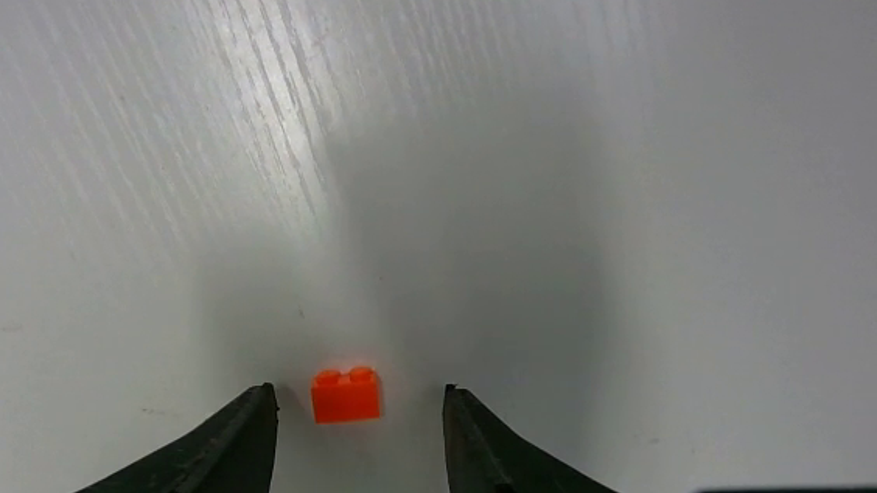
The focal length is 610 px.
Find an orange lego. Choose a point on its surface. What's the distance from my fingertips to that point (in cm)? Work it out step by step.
Where the fingertips would meet: pixel (357, 401), depth ≈ 14.9 cm
Orange lego: pixel (342, 398), depth ≈ 15.2 cm
Forward = object depth - fingertip depth = 15.2 - 14.9 = 0.3 cm
Right of the fingertips ≈ -0.4 cm
Down from the fingertips ≈ 0.0 cm
Straight-line distance = √(forward² + right² + down²) = √(0.3² + (-0.4)² + 0.0²) = 0.5 cm
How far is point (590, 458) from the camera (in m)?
0.16
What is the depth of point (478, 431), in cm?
10.9
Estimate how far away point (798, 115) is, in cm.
13.8
